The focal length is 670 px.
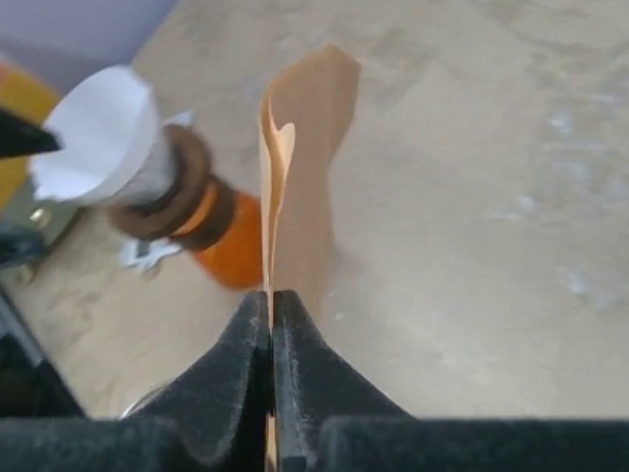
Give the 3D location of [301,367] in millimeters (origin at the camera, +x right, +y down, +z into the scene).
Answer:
(-2, 19, 96)

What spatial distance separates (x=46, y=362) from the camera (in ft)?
2.275

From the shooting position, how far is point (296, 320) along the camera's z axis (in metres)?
0.118

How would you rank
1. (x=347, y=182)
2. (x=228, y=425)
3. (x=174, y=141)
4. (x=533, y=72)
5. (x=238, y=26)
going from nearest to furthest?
1. (x=228, y=425)
2. (x=174, y=141)
3. (x=533, y=72)
4. (x=347, y=182)
5. (x=238, y=26)

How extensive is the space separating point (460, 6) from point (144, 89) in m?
0.334

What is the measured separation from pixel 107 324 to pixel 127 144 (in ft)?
0.932

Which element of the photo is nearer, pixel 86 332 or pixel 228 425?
pixel 228 425

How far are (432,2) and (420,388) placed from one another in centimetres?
37.2

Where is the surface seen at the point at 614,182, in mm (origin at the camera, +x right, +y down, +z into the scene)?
(218, -39, 494)

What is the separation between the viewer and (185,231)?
1.705 ft

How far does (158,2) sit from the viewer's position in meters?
0.871

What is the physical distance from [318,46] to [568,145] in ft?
0.951

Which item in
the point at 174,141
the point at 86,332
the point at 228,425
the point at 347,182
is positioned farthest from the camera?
the point at 86,332

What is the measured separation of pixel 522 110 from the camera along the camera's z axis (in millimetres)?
553

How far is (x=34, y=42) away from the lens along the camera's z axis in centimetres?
79.0

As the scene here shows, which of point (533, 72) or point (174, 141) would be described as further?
point (533, 72)

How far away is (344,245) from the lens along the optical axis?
0.580 meters

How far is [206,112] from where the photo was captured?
28.94 inches

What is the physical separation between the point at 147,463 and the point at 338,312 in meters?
0.526

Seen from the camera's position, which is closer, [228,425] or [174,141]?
[228,425]

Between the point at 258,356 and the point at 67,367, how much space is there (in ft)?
2.102

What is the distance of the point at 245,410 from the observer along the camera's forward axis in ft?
0.264

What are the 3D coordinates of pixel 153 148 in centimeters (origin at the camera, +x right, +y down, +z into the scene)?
(-11.1, -6.0, 45.0)
